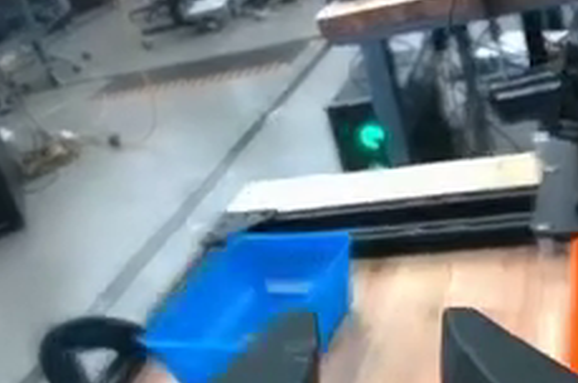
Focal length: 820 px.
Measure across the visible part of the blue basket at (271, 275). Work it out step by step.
True size ≈ 16.3 cm
Opposite edges: (144, 338), (350, 269)
Size in pixels = √((350 − 144)² + (338 − 269)²) = 217 px
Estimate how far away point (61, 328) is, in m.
0.666
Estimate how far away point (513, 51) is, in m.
2.790
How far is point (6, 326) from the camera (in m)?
2.754
